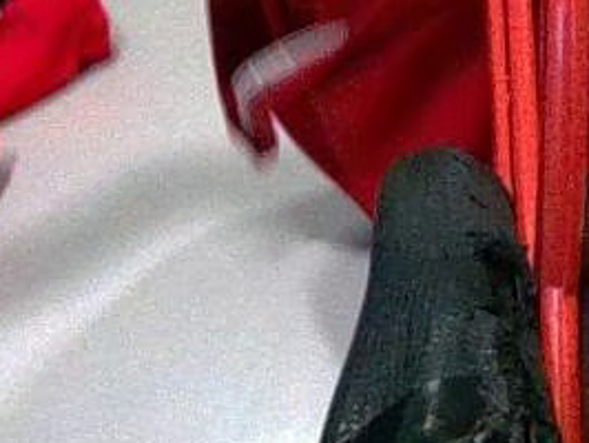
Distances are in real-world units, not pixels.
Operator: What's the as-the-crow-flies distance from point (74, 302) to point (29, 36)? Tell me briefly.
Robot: The distance of point (74, 302) from point (29, 36) is about 0.395 meters.
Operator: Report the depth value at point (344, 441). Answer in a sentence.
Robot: Relative to the camera, point (344, 441) sits at a depth of 0.062 meters.
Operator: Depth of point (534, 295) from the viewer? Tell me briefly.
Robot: The distance between the lens and point (534, 295) is 0.072 meters.
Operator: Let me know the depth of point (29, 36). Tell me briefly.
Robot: Point (29, 36) sits 0.752 meters from the camera.
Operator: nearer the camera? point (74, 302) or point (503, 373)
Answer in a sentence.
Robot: Comparing point (74, 302) and point (503, 373), the smaller distance from the camera belongs to point (503, 373).
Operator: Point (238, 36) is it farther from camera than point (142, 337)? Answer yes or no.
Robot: no
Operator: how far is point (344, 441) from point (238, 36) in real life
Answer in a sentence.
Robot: Taking depth into account, point (238, 36) and point (344, 441) are 0.265 meters apart.
